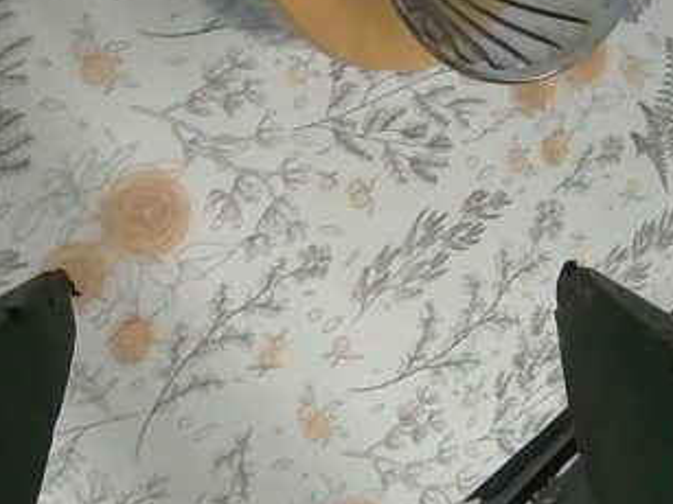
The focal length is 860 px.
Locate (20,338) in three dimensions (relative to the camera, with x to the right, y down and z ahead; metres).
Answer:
(-0.045, 0.012, 0.123)

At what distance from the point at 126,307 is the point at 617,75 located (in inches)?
12.08

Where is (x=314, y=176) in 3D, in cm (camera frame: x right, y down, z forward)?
(-1.1, -3.7, 41.1)

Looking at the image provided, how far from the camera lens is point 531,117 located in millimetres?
468

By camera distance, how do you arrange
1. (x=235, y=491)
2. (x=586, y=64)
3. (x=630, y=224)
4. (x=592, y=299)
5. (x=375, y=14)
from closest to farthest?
(x=592, y=299)
(x=375, y=14)
(x=235, y=491)
(x=586, y=64)
(x=630, y=224)

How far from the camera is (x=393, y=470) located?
1.507 ft

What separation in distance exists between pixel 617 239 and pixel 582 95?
0.297 feet

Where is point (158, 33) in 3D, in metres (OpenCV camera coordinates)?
(-0.077, -0.094, 0.364)

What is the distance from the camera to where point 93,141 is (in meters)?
0.359

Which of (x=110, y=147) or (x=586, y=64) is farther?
(x=586, y=64)

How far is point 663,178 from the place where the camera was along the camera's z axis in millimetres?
523

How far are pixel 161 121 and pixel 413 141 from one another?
131 mm

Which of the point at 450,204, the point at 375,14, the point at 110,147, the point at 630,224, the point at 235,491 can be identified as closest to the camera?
the point at 375,14

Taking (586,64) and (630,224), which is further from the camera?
(630,224)

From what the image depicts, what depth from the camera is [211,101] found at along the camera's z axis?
0.380 metres

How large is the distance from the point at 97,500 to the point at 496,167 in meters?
0.257

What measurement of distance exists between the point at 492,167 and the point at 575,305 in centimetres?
32.8

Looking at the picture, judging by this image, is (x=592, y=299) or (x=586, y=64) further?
(x=586, y=64)

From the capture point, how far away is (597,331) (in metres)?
0.128

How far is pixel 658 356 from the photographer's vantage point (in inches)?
4.16

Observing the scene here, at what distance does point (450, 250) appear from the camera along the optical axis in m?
0.455

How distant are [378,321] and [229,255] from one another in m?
0.089

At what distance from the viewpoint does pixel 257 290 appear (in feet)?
1.332
